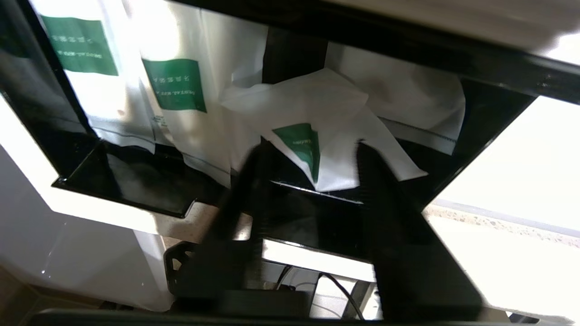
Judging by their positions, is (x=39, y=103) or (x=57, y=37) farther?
(x=39, y=103)

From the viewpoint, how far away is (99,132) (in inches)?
7.58

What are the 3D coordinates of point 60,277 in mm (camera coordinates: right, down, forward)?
(-1020, 498, 1295)

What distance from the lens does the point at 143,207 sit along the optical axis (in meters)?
0.185

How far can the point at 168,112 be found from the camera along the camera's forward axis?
15.3cm

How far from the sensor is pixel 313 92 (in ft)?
0.429

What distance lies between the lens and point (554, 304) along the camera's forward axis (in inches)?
11.62

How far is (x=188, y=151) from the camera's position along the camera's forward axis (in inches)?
7.27

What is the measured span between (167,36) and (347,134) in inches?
3.46

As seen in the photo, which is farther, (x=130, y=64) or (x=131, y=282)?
(x=131, y=282)

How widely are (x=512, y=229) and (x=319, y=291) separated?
0.273 metres

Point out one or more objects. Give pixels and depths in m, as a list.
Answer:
- crumpled packet [317,136]: 0.135 m

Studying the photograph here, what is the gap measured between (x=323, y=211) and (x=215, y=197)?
0.073m

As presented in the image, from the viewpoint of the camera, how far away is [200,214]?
0.194m

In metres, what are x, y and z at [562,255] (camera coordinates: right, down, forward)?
(0.226, 0.074, 0.241)

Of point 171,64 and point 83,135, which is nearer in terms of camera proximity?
point 171,64

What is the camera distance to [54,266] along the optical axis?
1.254m

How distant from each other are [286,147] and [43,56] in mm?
135
